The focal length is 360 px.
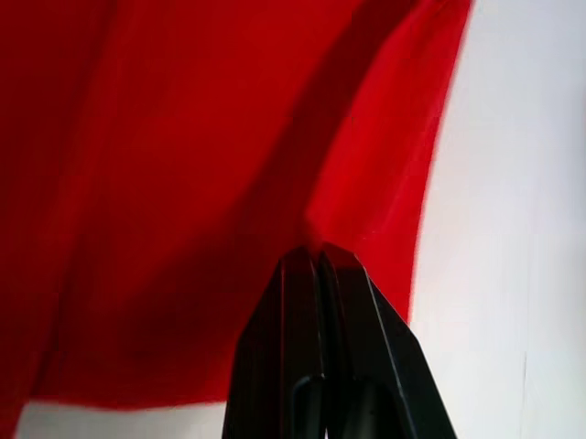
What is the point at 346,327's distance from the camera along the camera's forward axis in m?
0.060

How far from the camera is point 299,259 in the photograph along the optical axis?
8.0cm

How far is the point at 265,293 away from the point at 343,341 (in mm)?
20

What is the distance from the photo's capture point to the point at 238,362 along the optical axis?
0.200 feet

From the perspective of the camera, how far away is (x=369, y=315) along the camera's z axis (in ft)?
0.208

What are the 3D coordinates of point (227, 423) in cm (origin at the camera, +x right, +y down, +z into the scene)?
(-1.0, 3.1, 5.4)

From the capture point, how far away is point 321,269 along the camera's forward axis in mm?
77

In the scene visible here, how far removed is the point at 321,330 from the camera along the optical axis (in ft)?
0.207

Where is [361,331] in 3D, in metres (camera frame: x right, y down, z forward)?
(0.012, 0.019, 0.060)

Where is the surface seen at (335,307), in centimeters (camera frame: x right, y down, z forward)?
(0.8, 1.6, 6.5)

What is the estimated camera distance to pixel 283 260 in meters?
0.080

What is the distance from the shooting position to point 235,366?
0.200 feet

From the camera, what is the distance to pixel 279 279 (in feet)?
0.242
